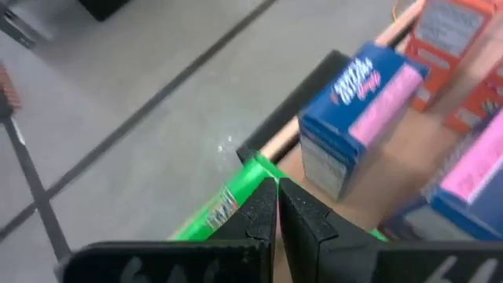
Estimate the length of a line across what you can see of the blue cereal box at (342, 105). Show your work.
True span ~ 4.0 cm
Edge pixels: (322, 90), (381, 134)
Apparent span = sqrt((381 - 322)**2 + (134 - 90)**2) = 74 px
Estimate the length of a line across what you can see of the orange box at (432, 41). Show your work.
True span ~ 4.0 cm
Edge pixels: (414, 29), (460, 60)
Apparent span = sqrt((460 - 414)**2 + (60 - 29)**2) = 55 px
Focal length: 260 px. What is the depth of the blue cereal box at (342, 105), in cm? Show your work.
Depth = focal length * true span / apparent span = 260 * 4.0 / 74 = 14.1 cm
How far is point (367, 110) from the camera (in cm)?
13.7
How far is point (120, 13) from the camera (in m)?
1.948
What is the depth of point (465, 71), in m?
0.263
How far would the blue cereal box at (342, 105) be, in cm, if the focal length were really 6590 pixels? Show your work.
Depth = focal length * true span / apparent span = 6590 * 4.0 / 74 = 356.2 cm
